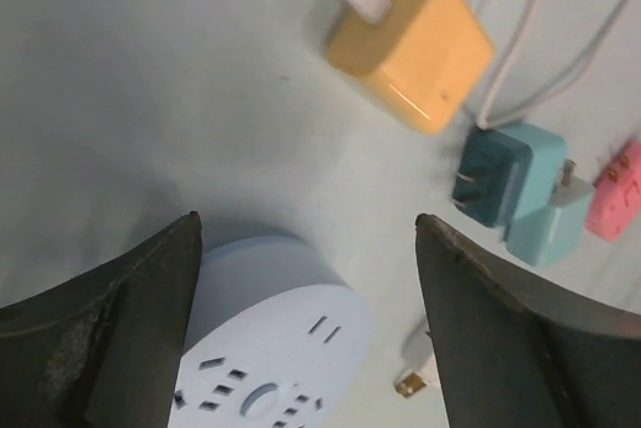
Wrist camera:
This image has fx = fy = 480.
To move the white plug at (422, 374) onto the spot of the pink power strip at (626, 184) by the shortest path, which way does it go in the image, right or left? right
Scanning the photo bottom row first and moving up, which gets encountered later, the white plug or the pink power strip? the pink power strip
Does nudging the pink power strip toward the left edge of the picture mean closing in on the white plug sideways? yes
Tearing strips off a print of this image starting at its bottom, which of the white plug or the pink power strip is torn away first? the white plug
